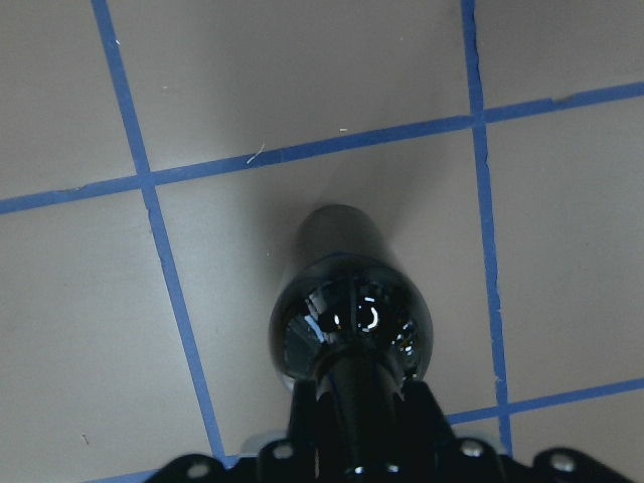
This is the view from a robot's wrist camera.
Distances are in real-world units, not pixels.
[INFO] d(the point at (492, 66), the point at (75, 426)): 16.5 in
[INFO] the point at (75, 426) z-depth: 14.7 in
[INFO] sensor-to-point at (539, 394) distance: 15.2 in
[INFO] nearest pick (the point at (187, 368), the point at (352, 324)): The point at (352, 324)
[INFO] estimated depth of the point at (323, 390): 5.9 in
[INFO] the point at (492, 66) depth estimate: 12.7 in
